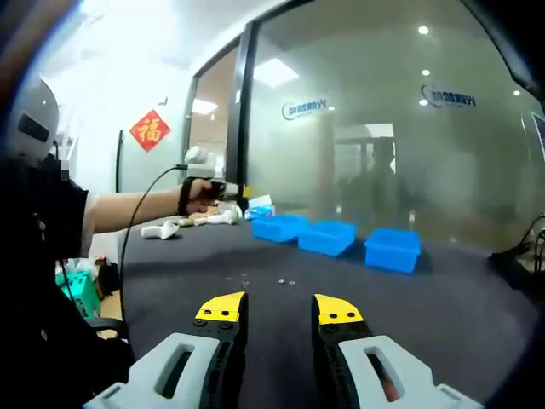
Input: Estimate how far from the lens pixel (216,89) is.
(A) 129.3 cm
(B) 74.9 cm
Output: A
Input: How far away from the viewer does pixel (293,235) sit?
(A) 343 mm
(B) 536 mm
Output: B
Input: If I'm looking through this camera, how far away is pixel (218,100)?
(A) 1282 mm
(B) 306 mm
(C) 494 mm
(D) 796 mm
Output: A
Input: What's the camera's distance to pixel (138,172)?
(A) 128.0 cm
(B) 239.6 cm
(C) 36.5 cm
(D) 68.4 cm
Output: A
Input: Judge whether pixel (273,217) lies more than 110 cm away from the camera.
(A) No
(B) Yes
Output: A
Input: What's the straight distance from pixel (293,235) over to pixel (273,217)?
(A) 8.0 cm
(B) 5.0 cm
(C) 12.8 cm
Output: C
